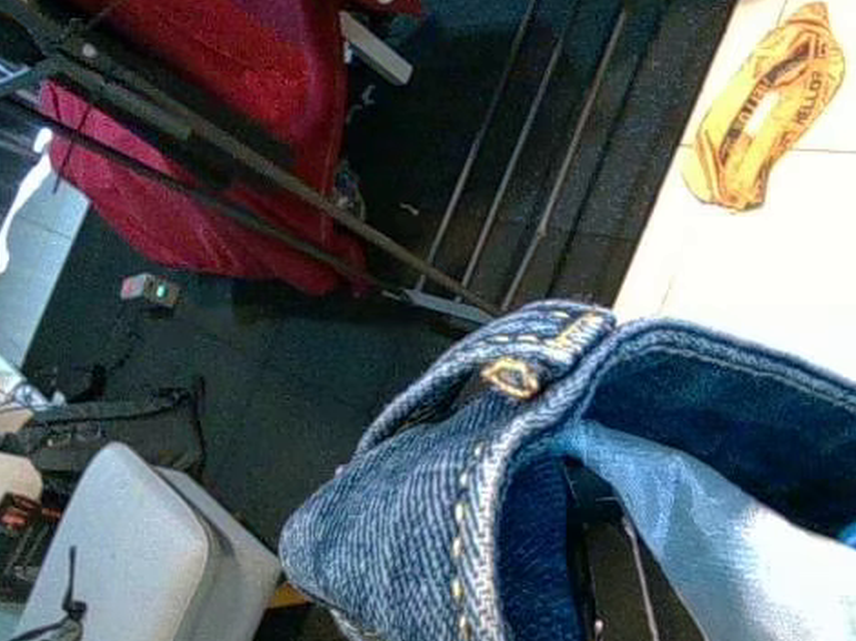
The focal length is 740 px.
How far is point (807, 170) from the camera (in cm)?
109.1
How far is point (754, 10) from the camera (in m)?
1.225
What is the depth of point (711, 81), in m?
1.239
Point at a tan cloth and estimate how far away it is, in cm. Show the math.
Pixel: (793, 73)
Edges: (705, 200), (827, 17)
Size in pixels = sqrt((827 - 705)**2 + (200 - 17)**2) = 220 px
Real size ~ 33.2 cm
Distance = focal length * real size / size in pixels = 740 * 33.2 / 220 = 111.7 cm
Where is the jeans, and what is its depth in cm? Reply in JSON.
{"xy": [432, 545], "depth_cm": 6.6}
